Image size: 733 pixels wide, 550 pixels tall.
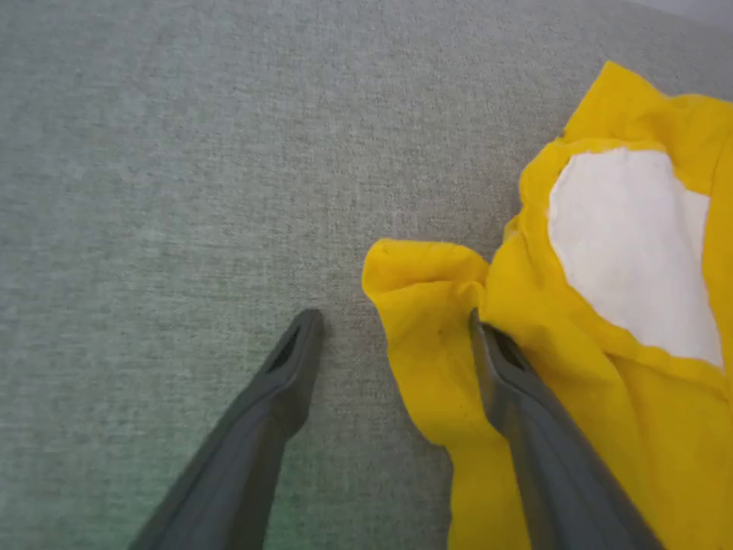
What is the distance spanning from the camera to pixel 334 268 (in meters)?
0.112

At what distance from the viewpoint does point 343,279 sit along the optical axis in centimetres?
11.1

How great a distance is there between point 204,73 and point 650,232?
0.155 metres

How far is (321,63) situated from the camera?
0.476 ft

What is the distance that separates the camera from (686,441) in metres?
0.090

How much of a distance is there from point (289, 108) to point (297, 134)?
13 mm

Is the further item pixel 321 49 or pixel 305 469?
pixel 321 49

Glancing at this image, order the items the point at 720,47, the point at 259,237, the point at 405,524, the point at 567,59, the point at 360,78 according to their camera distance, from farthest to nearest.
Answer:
1. the point at 720,47
2. the point at 567,59
3. the point at 360,78
4. the point at 259,237
5. the point at 405,524

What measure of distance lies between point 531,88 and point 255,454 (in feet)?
0.551

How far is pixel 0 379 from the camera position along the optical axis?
0.096 m

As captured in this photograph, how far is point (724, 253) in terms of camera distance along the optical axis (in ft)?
0.341

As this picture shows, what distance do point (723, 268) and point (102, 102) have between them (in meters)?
0.203

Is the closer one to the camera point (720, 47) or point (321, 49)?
point (321, 49)

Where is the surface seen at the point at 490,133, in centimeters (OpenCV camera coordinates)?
(4.8, -5.5, 14.0)

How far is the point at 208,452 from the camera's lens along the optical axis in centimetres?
6.7

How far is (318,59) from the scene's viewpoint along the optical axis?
0.146 metres

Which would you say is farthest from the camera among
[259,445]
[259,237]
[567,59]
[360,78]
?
[567,59]

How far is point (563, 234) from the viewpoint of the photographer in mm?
101

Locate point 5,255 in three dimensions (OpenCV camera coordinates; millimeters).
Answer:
(-94, -5, 106)

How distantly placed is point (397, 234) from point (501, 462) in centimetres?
6.9

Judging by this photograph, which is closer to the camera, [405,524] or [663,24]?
[405,524]

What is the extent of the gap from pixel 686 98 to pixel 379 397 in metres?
0.138

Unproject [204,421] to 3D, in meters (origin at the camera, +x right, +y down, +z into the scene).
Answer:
(-0.038, 0.035, 0.096)
